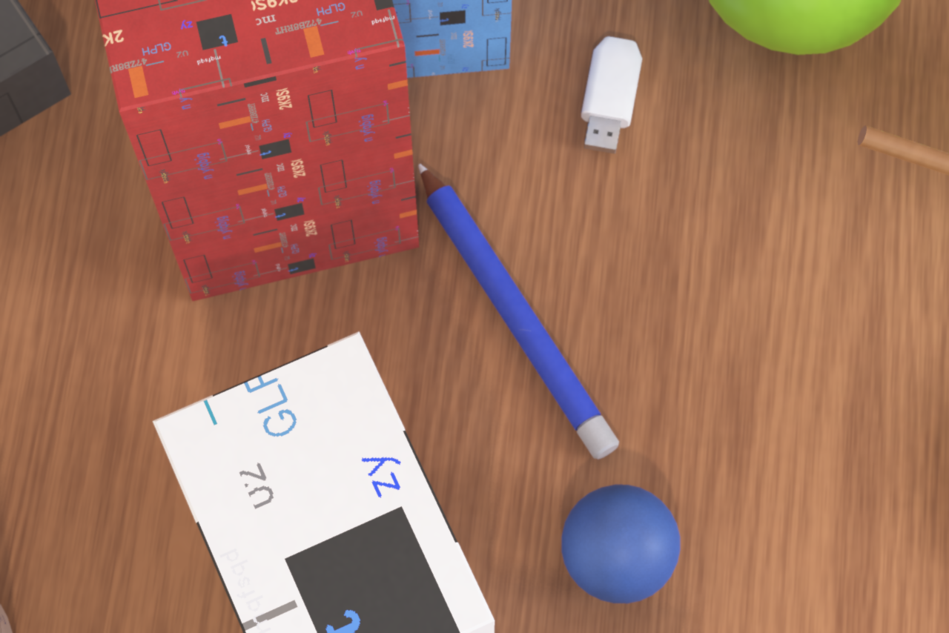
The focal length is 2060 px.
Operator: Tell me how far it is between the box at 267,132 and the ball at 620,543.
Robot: Around 18.1 cm, point to point.
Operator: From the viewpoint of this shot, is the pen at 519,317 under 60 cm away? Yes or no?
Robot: No
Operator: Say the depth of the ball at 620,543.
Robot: Somewhere near 68.8 cm.
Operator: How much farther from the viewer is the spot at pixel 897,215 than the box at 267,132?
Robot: Close to 13.0 cm.
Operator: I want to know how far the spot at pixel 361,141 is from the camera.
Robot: About 66.5 cm from the camera.
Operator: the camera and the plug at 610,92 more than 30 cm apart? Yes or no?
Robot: Yes
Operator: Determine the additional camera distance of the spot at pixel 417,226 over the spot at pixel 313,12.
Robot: Approximately 15.7 cm.
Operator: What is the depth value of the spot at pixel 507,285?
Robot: That's 75.0 cm.
